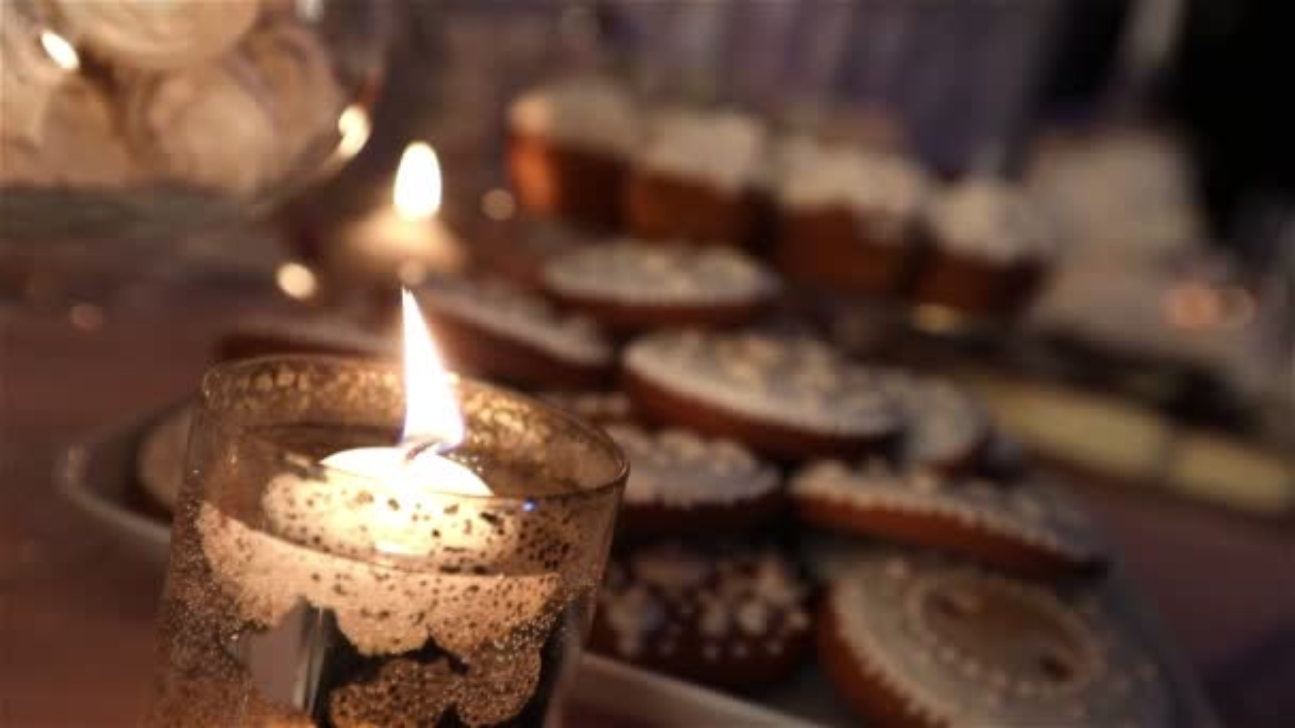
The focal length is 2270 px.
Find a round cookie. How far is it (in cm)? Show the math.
Position in the image: (953, 516)
Edge pixels: (791, 484), (1102, 546)
Size in the image = sqrt((1102 - 791)^2 + (546 - 484)^2) = 317 px
Actual size: about 6.9 cm
Distance from the camera = focal length * actual size / size in the image = 2270 * 6.9 / 317 = 49.4 cm
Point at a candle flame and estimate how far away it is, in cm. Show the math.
Position in the image: (427, 386)
Edge pixels: (405, 288), (441, 450)
Size in the image = sqrt((441 - 405)^2 + (450 - 288)^2) = 166 px
Actual size: about 2.5 cm
Distance from the camera = focal length * actual size / size in the image = 2270 * 2.5 / 166 = 34.2 cm
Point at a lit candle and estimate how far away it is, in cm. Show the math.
Position in the image: (390, 526)
Edge pixels: (207, 552), (544, 518)
Size in the image = sqrt((544 - 207)^2 + (552 - 518)^2) = 339 px
Actual size: about 4.7 cm
Distance from the camera = focal length * actual size / size in the image = 2270 * 4.7 / 339 = 31.5 cm
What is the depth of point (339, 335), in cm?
51.9
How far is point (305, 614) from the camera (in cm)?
32.2
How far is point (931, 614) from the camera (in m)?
0.47
